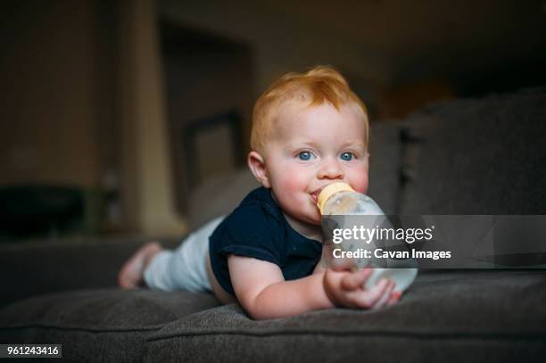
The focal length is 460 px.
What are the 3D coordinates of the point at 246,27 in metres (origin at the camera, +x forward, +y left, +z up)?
(4.32, 0.25, 1.45)

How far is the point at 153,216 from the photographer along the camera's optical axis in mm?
3236

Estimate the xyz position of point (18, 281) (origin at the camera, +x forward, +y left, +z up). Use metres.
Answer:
(1.25, 0.69, -0.27)

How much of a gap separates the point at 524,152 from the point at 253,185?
0.64 metres

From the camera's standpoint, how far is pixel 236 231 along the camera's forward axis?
2.34ft

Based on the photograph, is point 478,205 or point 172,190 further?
point 172,190

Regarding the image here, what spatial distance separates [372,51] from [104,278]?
5.17 m

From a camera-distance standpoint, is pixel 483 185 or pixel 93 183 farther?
pixel 93 183

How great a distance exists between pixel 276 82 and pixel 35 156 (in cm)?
351

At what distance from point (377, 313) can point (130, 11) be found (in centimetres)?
331

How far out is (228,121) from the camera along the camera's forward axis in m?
5.02

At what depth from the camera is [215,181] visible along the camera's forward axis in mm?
1583

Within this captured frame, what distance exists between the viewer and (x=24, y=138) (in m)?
3.67

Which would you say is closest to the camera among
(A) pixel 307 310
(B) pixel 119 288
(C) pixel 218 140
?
(A) pixel 307 310

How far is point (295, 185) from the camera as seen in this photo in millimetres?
675

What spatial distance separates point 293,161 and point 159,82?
2950 millimetres

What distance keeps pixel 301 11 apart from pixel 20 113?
9.07 feet

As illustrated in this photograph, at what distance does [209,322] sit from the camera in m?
0.66

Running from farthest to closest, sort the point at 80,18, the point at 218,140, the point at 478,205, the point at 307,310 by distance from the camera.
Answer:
the point at 218,140
the point at 80,18
the point at 478,205
the point at 307,310

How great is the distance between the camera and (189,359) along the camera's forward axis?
2.07 ft

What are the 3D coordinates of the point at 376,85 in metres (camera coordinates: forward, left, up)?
(6.24, -1.40, 1.31)

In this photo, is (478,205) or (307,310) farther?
(478,205)

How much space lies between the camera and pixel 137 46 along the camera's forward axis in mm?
3277
